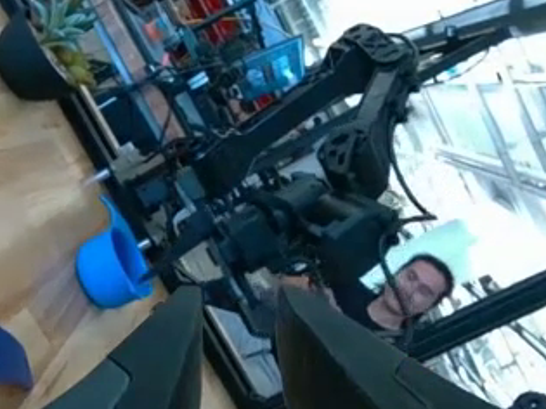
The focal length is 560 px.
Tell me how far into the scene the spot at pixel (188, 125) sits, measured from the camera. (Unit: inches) 81.4
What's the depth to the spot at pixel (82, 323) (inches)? 18.6
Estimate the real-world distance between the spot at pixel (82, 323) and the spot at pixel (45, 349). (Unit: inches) 3.1
